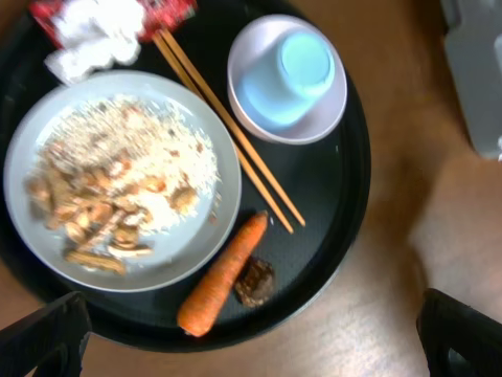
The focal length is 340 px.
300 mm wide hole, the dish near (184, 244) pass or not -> Yep
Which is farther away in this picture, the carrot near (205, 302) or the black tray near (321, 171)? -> black tray
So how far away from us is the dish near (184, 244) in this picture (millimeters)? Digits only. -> 313
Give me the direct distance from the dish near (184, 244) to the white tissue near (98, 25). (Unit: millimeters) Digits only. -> 202
